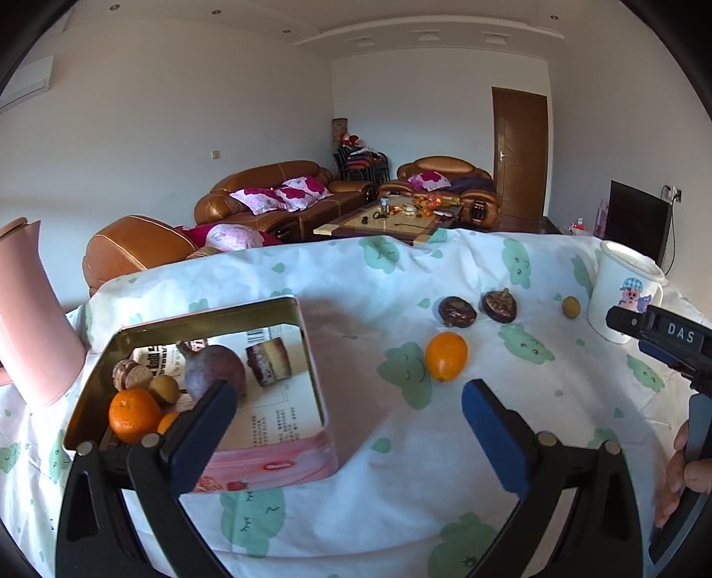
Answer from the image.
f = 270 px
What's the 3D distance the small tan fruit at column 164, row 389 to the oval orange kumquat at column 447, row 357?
22.6 cm.
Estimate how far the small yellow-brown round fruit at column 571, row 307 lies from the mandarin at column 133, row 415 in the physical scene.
43.9 cm.
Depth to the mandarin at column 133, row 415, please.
13.7 cm.
